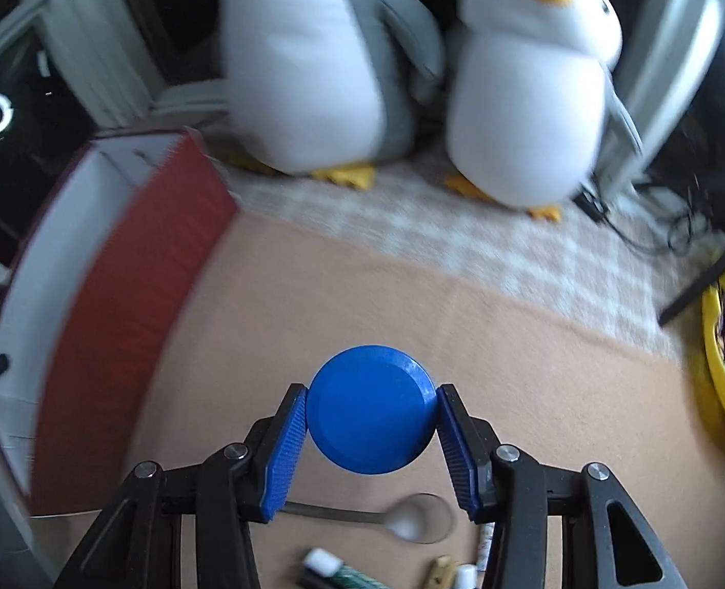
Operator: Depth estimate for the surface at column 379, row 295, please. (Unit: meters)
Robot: 0.222 m
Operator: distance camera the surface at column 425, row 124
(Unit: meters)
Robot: 0.288 m
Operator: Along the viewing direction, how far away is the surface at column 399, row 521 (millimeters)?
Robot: 160 mm
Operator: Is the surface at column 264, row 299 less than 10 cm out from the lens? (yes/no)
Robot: no
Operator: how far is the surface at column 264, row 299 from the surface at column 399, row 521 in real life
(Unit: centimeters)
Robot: 18.2 cm
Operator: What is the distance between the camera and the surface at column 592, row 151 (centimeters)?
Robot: 16.7 cm
